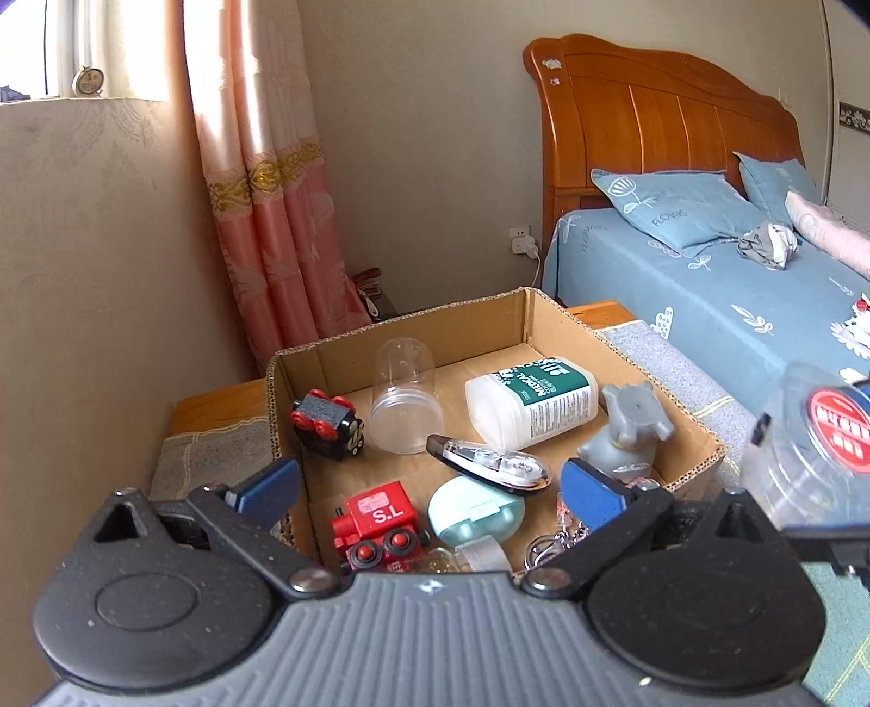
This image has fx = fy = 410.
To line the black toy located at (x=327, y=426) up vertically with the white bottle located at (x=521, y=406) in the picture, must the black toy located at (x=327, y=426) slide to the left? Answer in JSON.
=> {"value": "no"}
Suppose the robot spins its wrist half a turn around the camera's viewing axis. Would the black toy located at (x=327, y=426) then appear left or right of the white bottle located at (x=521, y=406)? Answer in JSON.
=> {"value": "right"}
